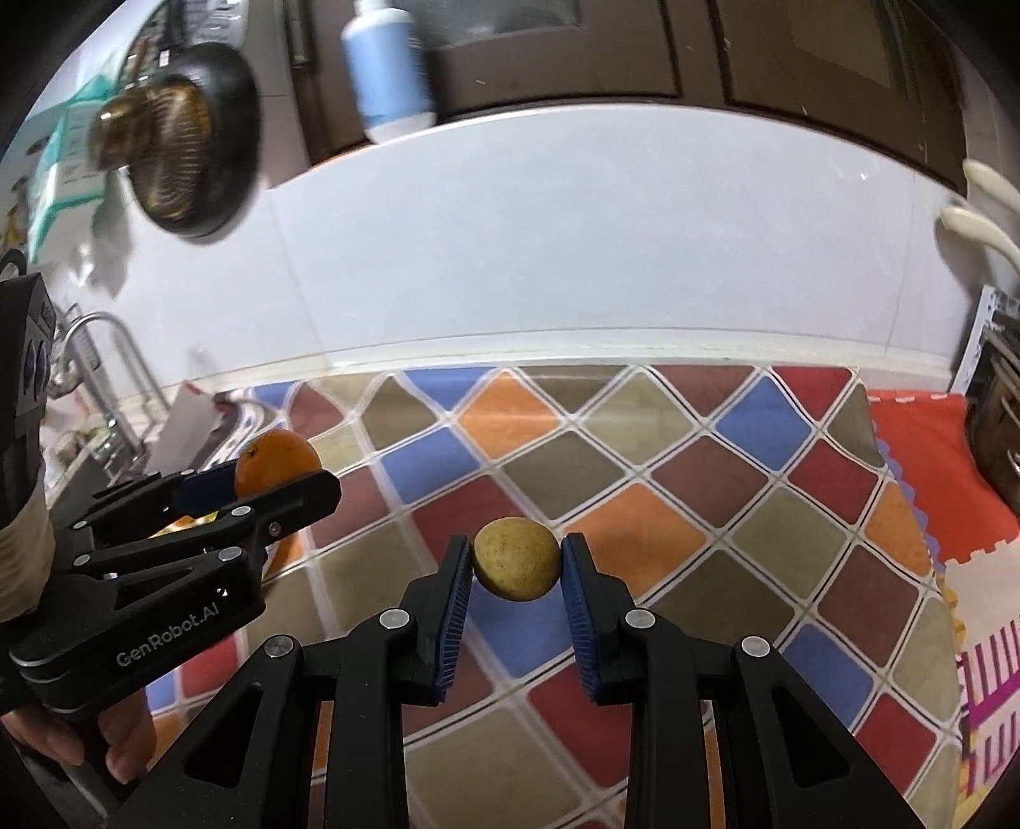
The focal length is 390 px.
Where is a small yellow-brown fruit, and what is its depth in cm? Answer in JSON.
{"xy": [516, 558], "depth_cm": 10.8}
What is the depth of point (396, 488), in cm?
29.6
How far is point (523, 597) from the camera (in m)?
0.108
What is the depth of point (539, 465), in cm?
29.4
